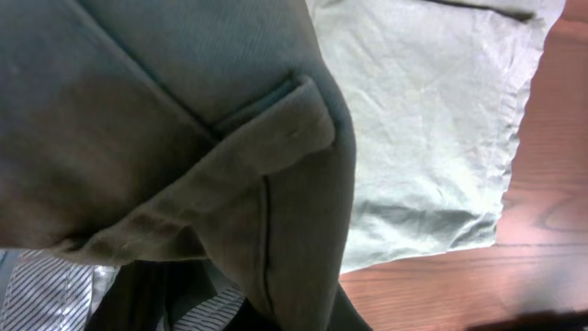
Input: quick check: pixel (414, 280) or pixel (364, 122) closer to cam? Answer in a sentence.
Output: When pixel (414, 280) and pixel (364, 122) are compared by distance to the camera, the closer is pixel (364, 122).
Input: which is deeper pixel (354, 109) or pixel (534, 211)
Answer in a sentence.
Output: Ranking pixel (354, 109) and pixel (534, 211) by depth, the farther comes out as pixel (534, 211).
Input: In this picture, how far from the camera is pixel (429, 242)? Answer in m. Tell me briefly.
Output: Looking through the camera, pixel (429, 242) is about 0.343 meters away.
Input: Determine whether pixel (573, 113) is located at a distance greater than 0.1 meters from the camera. True or false?
Output: True
Input: I'm wondering how far pixel (521, 136) is from pixel (534, 211). Answer in m. Tell me briefly.
Output: The distance separating pixel (534, 211) and pixel (521, 136) is roughly 0.111 meters.
Input: how far away is pixel (521, 136) from the camera in this shot
Answer in m. Tell me briefly.
Output: The distance from the camera to pixel (521, 136) is 0.331 meters.
